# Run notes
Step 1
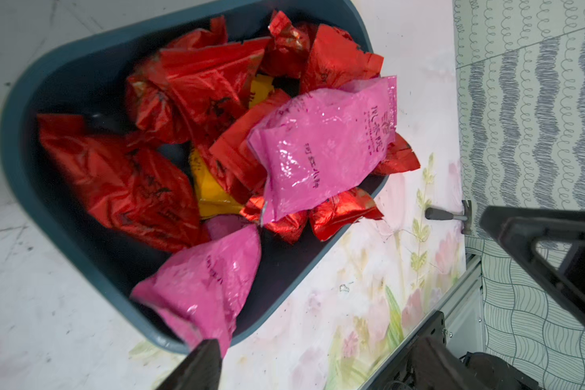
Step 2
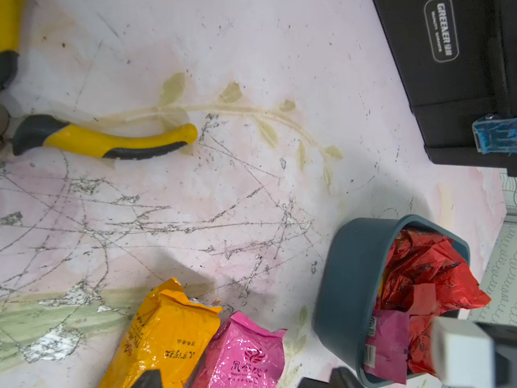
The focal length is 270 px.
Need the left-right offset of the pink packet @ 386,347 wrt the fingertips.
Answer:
0.12m to the right.
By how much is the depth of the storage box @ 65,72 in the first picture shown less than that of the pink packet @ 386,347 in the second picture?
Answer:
0.12m.
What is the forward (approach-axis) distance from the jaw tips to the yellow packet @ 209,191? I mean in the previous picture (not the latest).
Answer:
0.10m.
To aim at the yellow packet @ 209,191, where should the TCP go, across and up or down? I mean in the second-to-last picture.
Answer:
0.07m to the left, then 0.01m up.
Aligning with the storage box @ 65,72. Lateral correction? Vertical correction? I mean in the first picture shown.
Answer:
0.11m to the left, then 0.08m up.
